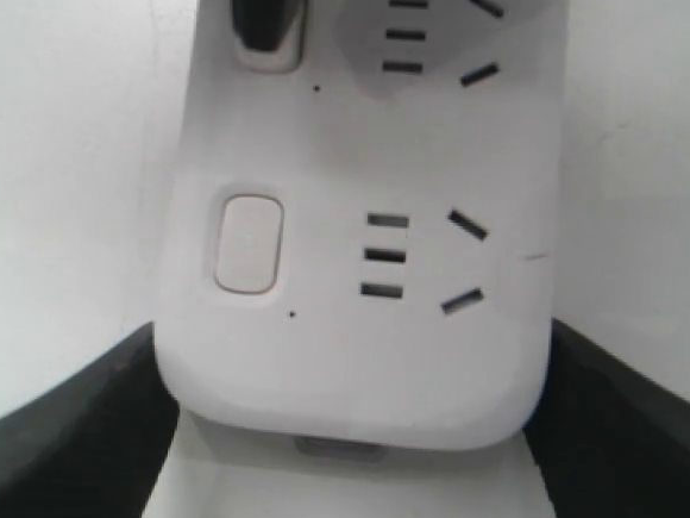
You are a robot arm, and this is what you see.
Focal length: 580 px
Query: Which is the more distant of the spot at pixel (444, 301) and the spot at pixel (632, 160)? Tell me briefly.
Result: Farther: the spot at pixel (632, 160)
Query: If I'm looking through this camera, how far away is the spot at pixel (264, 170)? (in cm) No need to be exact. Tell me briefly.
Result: Approximately 10 cm.
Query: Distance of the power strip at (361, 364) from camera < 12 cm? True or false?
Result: true
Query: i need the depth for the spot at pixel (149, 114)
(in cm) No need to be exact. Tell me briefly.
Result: It's about 14 cm away.
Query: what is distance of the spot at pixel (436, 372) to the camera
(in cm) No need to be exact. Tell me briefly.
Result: Its depth is about 10 cm.
